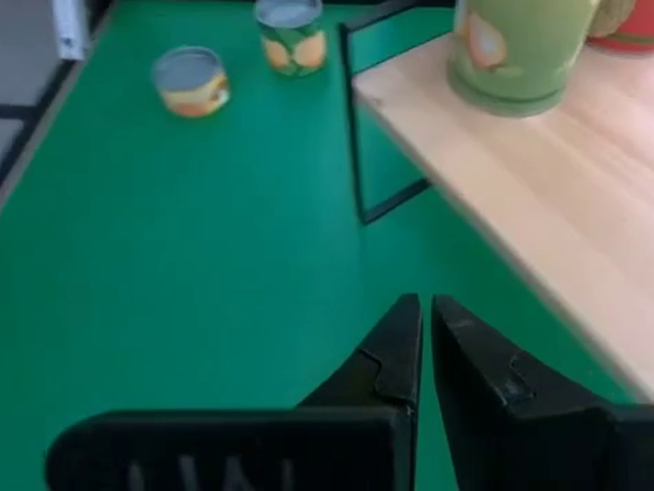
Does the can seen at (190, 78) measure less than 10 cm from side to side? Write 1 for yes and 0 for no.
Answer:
1
